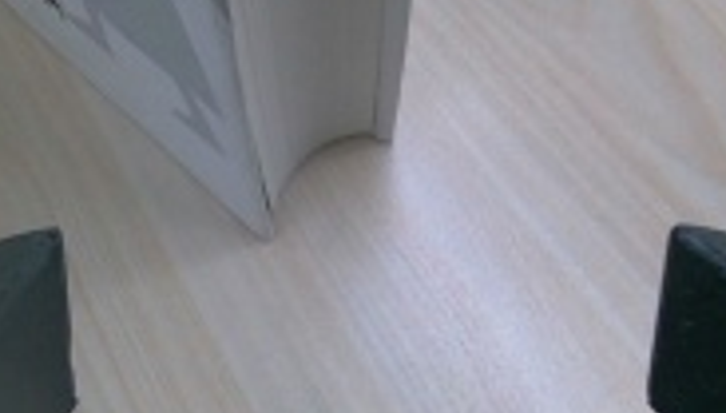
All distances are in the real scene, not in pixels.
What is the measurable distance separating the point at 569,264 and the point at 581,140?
3.5 centimetres

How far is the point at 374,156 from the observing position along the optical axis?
0.226 m

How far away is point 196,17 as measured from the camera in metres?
0.153

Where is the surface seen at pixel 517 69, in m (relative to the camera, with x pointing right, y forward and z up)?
(0.041, 0.240, 0.037)

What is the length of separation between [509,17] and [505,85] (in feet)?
0.073

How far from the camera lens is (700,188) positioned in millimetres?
227

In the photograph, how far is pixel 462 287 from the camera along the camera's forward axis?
213mm

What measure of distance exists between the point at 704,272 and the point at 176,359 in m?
0.135

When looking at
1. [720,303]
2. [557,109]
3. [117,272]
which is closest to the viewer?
[720,303]

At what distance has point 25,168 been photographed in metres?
0.220

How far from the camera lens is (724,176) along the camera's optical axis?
0.750 feet

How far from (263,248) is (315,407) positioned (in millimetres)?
42

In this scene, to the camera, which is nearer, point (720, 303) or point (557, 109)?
point (720, 303)

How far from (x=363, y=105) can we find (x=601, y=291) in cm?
7.4

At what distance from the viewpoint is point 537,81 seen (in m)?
0.239

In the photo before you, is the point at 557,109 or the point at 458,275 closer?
the point at 458,275

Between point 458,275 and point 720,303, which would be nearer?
point 720,303

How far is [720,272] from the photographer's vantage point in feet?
0.311

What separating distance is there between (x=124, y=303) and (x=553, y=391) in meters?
0.104

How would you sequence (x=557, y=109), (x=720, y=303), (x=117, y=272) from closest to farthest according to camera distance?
1. (x=720, y=303)
2. (x=117, y=272)
3. (x=557, y=109)

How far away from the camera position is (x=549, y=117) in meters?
0.234

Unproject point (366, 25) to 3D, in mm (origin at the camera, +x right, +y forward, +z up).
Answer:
(0, 189, 39)

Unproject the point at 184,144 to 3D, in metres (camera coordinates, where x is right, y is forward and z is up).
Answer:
(-0.045, 0.212, 0.015)
